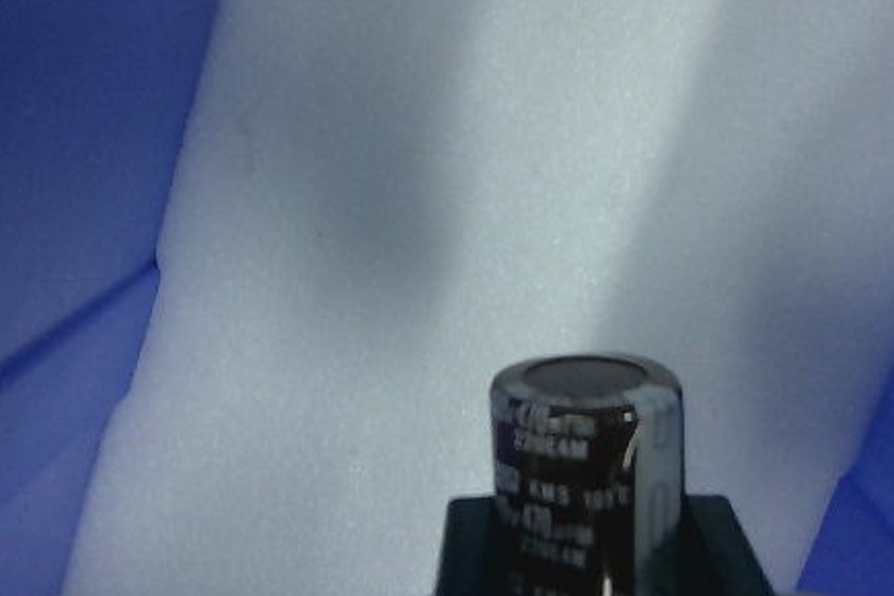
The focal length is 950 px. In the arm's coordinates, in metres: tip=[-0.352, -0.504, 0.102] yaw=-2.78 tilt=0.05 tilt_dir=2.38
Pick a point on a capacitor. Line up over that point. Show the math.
Capacitor: at (586, 459)
Where the gripper would land: (588, 554)
Offset right in the image ~ -0.003 m
Offset up in the image ~ 0.027 m
Image right, in the arm's axes = (cos(yaw), sin(yaw)) = (cos(-2.78), sin(-2.78)) = (-0.935, -0.354)
Image up, in the arm's axes = (-sin(yaw), cos(yaw)) = (0.354, -0.935)
Move = offset right * image right + offset up * image up = -0.003 * (-0.935, -0.354) + 0.027 * (0.354, -0.935) = (0.012, -0.024) m
Target = tip + move = (-0.352, -0.504) + (0.012, -0.024) = (-0.340, -0.528) m
Distance to move = sqrt(0.012**2 + (-0.024)**2) = 0.027 m
Lined up to begin with (within 0.02 m)? 0.027 >= 0.02, so no
